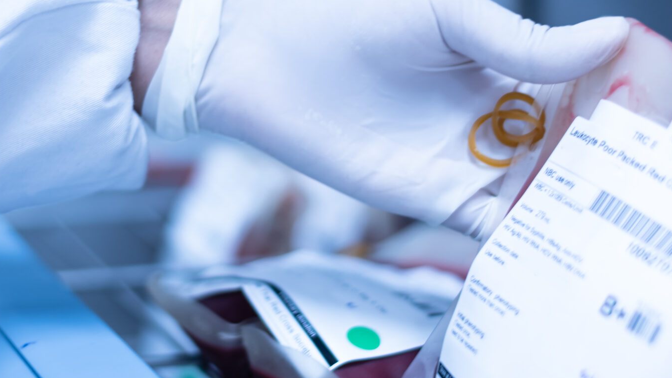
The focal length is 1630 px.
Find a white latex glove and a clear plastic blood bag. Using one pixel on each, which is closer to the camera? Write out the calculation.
White latex glove: pixel (364, 76), depth ≈ 59.3 cm
Clear plastic blood bag: pixel (614, 217), depth ≈ 47.3 cm
Comparison: 47.3 < 59.3
Answer: clear plastic blood bag
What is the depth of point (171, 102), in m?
0.60
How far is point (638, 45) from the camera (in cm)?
50.7
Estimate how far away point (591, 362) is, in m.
0.46
